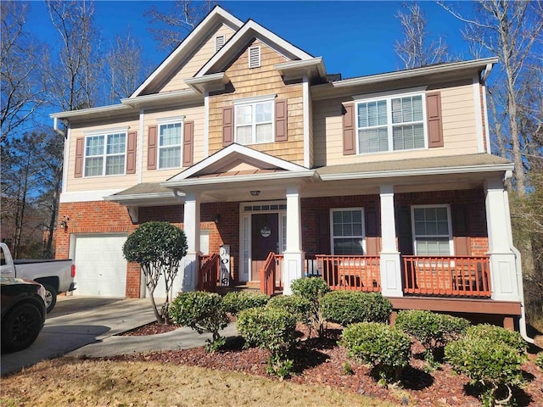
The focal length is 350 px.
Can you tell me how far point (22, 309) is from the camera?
5746 millimetres

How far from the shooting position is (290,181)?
27.3 ft

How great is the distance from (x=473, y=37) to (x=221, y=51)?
14.8 metres

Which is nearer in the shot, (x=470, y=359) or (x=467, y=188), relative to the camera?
(x=470, y=359)

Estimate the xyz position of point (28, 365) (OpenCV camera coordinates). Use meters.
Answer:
(-3.42, 2.29, 4.95)

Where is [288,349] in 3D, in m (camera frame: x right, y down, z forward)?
(0.24, 2.06, 4.95)

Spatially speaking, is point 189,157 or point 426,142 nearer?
point 426,142

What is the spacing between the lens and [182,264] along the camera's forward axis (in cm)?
911

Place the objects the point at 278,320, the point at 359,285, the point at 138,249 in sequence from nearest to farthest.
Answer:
the point at 278,320, the point at 138,249, the point at 359,285

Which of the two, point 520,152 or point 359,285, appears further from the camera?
point 520,152

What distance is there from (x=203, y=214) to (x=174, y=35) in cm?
1429

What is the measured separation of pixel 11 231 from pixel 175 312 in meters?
23.6

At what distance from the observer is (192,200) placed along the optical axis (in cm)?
918

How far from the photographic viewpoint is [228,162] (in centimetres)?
898

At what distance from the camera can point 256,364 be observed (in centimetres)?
501

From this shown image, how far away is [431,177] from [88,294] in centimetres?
1100

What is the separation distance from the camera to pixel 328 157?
382 inches

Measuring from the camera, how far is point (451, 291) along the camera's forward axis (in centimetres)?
723

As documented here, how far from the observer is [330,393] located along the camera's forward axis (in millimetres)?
4219

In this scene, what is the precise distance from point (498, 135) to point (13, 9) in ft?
84.8

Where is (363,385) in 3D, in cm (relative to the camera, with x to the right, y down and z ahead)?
(117, 232, 447)

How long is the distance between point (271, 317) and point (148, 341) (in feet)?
8.88

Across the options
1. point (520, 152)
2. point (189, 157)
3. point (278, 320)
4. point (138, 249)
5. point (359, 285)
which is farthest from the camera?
point (520, 152)
